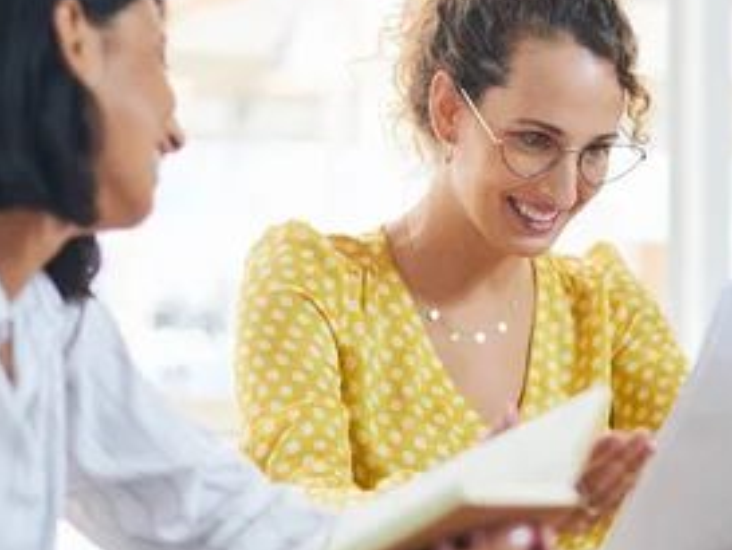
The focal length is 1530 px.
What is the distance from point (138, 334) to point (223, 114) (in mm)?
425

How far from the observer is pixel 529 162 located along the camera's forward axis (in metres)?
1.91

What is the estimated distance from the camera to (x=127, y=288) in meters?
2.78

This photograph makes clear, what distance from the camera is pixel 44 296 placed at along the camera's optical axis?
1.27 metres

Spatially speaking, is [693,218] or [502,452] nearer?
[502,452]

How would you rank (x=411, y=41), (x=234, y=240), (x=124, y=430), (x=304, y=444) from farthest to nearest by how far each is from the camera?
(x=234, y=240) → (x=411, y=41) → (x=304, y=444) → (x=124, y=430)

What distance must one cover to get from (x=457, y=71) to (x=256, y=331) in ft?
1.46

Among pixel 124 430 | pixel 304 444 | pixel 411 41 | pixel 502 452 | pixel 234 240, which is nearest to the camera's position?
pixel 502 452

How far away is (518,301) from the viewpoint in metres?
2.06

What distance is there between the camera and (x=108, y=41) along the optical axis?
1160mm

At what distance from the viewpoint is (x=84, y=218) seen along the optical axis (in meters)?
1.14

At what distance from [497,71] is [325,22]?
0.97m

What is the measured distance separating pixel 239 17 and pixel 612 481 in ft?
5.14

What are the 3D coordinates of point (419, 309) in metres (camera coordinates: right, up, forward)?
(0.07, -0.05, 2.00)

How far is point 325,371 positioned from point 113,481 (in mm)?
574

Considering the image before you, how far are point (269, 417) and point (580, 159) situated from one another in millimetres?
509

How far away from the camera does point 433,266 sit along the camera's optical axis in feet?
6.68

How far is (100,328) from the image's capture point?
1.33 meters

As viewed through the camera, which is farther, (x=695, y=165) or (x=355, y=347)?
(x=695, y=165)

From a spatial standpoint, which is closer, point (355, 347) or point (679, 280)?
point (355, 347)

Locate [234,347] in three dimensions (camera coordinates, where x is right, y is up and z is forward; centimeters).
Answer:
(-16, -9, 190)

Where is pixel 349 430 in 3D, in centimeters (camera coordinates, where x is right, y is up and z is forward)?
(-2, -19, 191)

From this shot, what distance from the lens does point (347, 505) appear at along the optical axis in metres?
1.58
